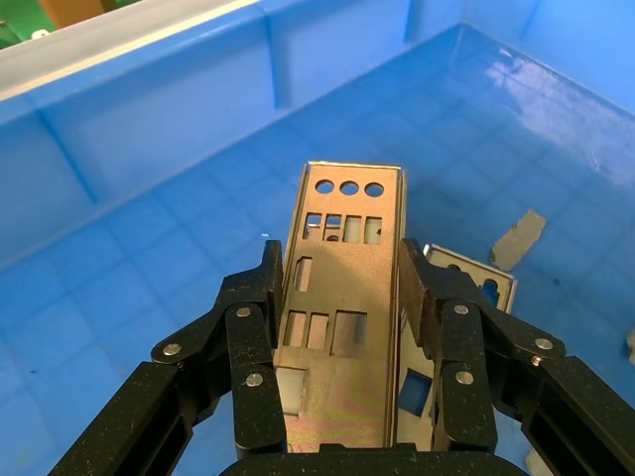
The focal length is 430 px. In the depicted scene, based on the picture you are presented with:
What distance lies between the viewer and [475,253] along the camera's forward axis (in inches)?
9.46

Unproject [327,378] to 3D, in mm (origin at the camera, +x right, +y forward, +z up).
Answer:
(4, 152, -50)

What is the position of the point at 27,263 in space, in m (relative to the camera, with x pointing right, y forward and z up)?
(-0.155, 0.226, -0.013)

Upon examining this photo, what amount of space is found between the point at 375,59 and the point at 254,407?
295 mm

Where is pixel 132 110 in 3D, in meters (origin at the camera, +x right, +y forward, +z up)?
(-0.091, 0.212, 0.063)

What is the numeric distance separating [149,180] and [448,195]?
7.05 inches

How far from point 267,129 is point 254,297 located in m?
0.183

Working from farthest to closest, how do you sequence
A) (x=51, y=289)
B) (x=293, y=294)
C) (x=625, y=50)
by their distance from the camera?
(x=625, y=50), (x=51, y=289), (x=293, y=294)

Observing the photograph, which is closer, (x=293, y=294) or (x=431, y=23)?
(x=293, y=294)

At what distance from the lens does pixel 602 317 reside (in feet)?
0.720

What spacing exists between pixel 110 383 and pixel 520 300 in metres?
0.203

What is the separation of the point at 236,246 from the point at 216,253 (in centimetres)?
1.1

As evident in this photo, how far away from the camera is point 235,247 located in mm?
238

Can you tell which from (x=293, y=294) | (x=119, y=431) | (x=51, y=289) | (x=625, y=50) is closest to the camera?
(x=119, y=431)

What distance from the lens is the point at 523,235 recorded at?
247mm

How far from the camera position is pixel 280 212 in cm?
25.2

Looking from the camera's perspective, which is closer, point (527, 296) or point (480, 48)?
point (527, 296)

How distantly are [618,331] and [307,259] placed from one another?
163mm

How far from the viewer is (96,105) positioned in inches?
7.76

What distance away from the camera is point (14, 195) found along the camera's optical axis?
0.200 meters

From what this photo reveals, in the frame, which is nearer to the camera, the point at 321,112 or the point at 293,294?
the point at 293,294

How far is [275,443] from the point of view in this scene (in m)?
0.079

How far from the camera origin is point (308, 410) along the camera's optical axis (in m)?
0.146
